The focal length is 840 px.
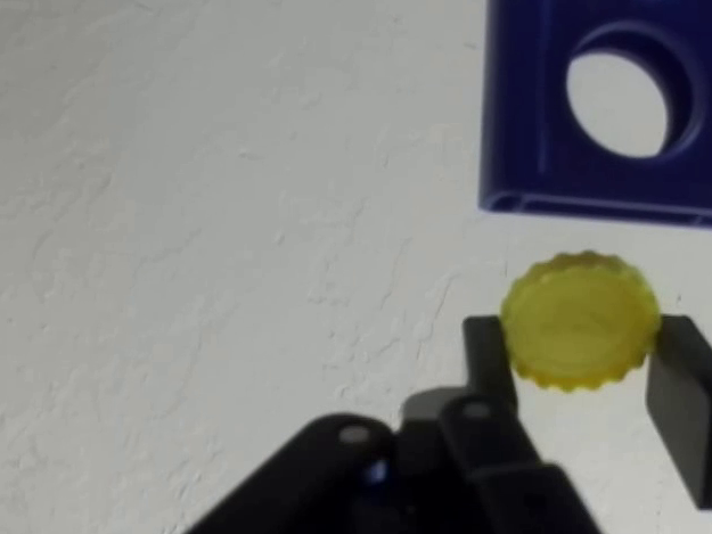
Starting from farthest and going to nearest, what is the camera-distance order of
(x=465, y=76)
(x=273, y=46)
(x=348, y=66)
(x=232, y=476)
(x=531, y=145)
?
1. (x=465, y=76)
2. (x=348, y=66)
3. (x=273, y=46)
4. (x=232, y=476)
5. (x=531, y=145)

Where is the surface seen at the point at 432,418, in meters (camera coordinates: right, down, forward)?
(0.012, 0.024, 0.131)

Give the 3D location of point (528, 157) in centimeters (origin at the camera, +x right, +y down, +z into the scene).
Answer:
(3.0, -1.9, 14.4)

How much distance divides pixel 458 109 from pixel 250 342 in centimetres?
14.1

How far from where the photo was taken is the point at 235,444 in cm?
27.6

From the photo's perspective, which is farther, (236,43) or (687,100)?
(236,43)

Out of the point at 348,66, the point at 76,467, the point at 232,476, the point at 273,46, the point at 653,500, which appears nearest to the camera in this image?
the point at 76,467

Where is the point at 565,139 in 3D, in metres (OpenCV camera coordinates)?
(0.037, -0.023, 0.145)

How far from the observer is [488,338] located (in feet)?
0.499

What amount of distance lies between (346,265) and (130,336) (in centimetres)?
8.5

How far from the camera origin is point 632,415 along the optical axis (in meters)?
0.419

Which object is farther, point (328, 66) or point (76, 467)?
point (328, 66)

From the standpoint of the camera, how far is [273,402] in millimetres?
285

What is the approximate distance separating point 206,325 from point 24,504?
0.072 meters

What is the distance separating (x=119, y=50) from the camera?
26.1 centimetres

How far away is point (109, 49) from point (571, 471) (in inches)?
10.59

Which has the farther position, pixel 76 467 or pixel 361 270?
pixel 361 270

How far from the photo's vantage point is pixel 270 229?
0.290 meters

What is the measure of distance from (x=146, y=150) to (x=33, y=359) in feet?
0.231

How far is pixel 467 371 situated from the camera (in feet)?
0.475

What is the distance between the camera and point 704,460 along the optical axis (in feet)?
0.437

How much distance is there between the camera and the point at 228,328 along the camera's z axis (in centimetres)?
27.7

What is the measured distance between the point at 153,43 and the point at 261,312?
93mm
